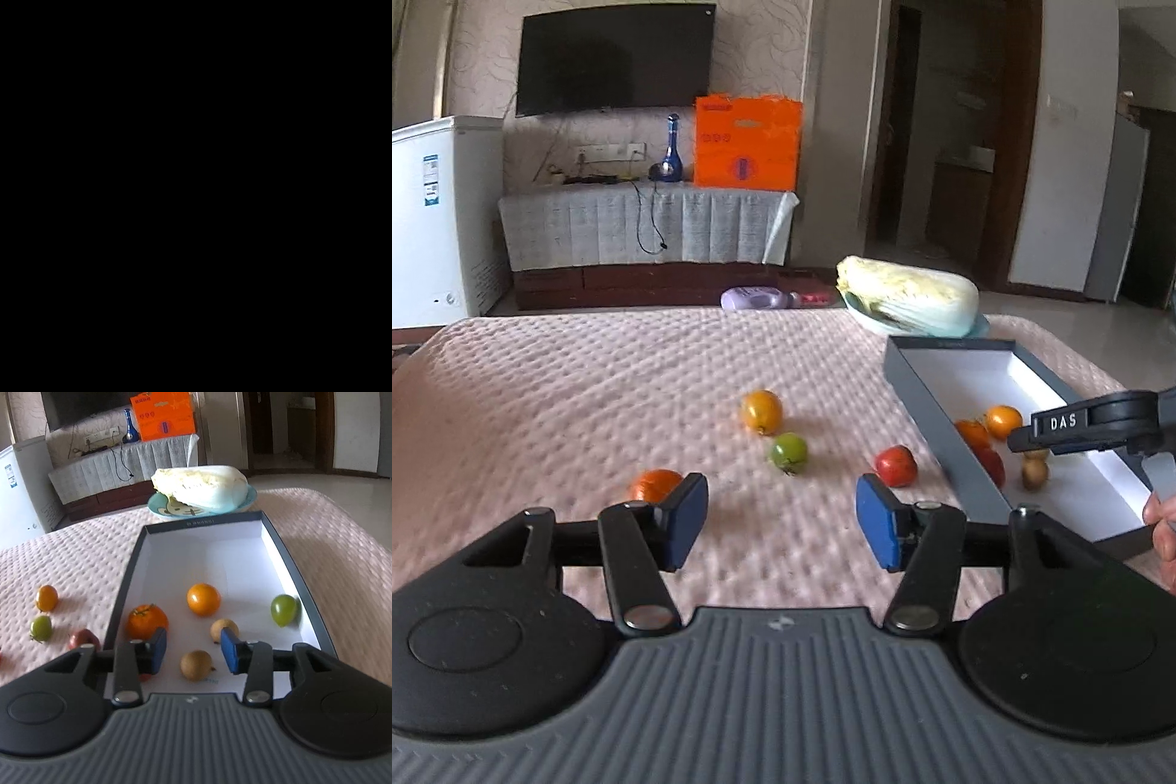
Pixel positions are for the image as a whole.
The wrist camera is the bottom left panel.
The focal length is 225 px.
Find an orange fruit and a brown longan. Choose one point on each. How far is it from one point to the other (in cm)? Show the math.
Orange fruit: pixel (203, 600), depth ~ 20.6 cm
Brown longan: pixel (196, 665), depth ~ 16.1 cm
Gap in the image plane ~ 4.6 cm
Depth gap = 20.6 - 16.1 = 4.5 cm
Straight-line distance = sqrt(gap in the image plane**2 + depth gap**2) = sqrt(4.6**2 + 4.5**2) = 6.4 cm
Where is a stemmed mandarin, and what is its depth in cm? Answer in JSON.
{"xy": [147, 621], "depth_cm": 19.0}
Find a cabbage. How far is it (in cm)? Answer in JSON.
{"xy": [201, 488], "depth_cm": 35.3}
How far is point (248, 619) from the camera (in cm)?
21.3
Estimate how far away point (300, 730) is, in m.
0.040
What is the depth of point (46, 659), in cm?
20.3
